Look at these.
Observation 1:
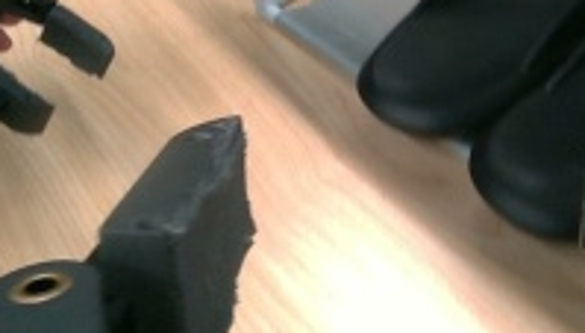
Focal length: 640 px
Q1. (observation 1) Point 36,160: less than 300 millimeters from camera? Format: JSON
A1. {"result": false}

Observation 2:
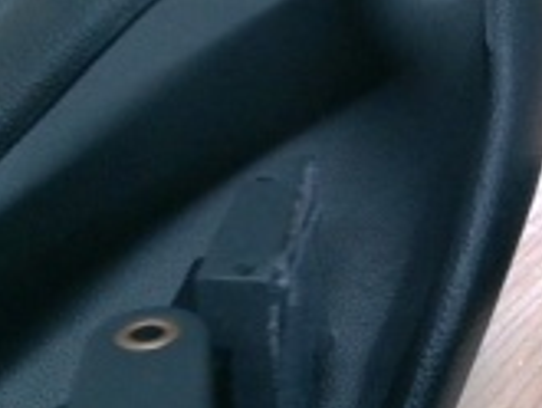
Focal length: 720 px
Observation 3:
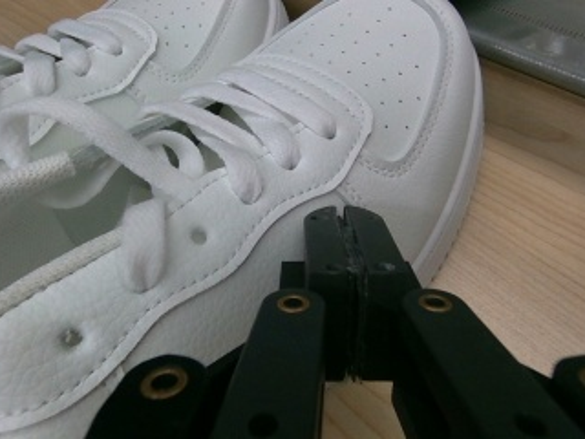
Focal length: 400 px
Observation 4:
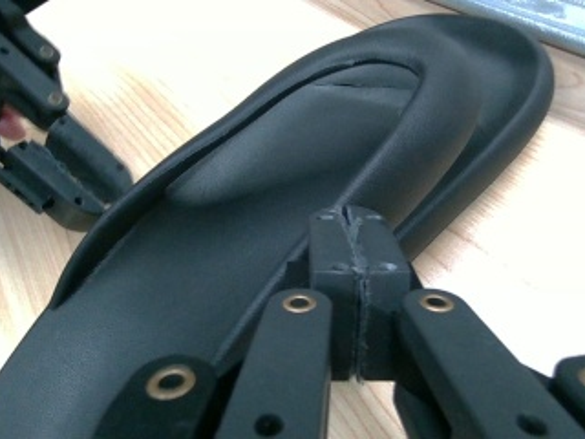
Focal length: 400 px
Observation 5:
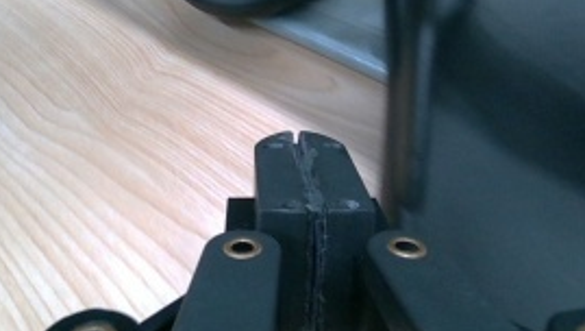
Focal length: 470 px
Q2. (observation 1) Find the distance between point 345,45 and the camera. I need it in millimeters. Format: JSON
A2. {"result_mm": 411}

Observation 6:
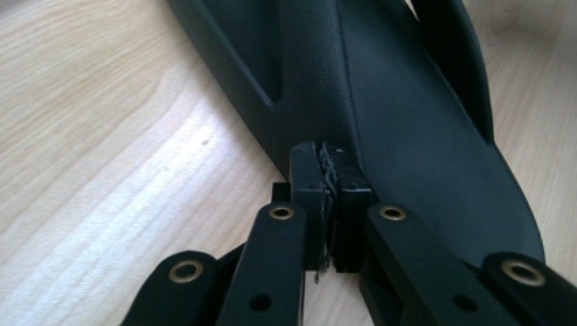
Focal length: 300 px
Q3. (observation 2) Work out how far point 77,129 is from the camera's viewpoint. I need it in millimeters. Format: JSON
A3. {"result_mm": 132}

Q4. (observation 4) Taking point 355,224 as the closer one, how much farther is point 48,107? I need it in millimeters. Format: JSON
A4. {"result_mm": 77}

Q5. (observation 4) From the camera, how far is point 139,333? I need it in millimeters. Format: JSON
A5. {"result_mm": 134}

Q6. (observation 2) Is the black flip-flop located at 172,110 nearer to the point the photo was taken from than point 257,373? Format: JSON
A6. {"result": false}

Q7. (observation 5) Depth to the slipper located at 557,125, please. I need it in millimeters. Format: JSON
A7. {"result_mm": 197}

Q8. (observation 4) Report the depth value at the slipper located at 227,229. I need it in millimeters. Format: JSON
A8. {"result_mm": 156}

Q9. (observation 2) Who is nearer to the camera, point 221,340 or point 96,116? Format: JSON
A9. {"result": "point 221,340"}

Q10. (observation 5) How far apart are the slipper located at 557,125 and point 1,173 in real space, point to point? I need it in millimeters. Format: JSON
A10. {"result_mm": 257}

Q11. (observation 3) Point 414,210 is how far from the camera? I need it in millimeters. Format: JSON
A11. {"result_mm": 130}

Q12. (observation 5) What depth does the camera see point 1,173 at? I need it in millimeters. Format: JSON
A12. {"result_mm": 229}

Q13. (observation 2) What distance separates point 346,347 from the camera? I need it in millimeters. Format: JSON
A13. {"result_mm": 118}

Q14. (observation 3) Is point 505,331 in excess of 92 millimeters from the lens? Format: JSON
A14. {"result": true}

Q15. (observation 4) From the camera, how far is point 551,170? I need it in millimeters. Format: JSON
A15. {"result_mm": 156}

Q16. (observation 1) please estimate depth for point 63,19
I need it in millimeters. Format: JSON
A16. {"result_mm": 351}

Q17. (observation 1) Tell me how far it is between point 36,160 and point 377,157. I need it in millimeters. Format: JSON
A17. {"result_mm": 210}

